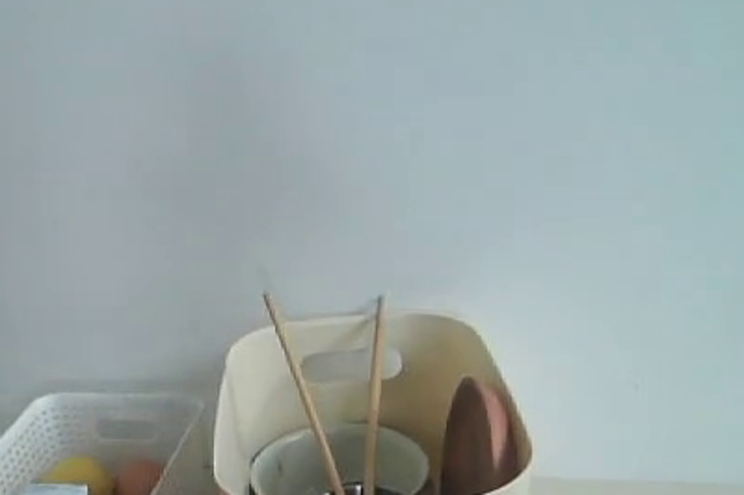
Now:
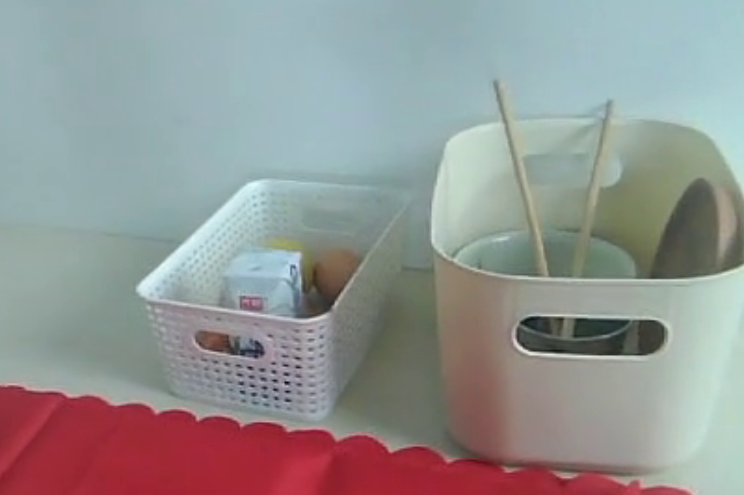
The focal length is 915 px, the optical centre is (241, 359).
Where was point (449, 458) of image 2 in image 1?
out of view
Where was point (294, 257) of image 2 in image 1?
[81, 492]
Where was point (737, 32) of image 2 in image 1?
[482, 232]
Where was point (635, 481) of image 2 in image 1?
out of view
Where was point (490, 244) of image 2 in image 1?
[286, 444]
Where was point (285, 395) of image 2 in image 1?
out of view
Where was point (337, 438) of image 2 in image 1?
out of view
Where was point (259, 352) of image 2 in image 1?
out of view
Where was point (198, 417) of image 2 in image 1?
out of view
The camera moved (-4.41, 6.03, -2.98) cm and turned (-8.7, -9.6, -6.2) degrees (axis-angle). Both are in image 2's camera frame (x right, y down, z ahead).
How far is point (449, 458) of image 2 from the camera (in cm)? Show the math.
In image 1: out of view, so can't triangulate
Depth by eye ≈ 59.9 cm
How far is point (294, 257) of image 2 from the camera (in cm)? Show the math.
In image 1: (81, 492)
Lens distortion: small
Without the rotation = (81, 492) rotated by (8.7, 9.6, 6.2) degrees = (231, 342)
Disparity in y = 342 - 257 = 85 px
Pixels from centre = 342 - 359 = -17 px
Depth = (focal length * move down - pixels from centre * move ahead) / disparity = (915 * 6.03 - (-17) * (-2.98)) / 85 = (5517.45 - 50.66) / 85 = 5466.79 / 85 = 64.3 cm
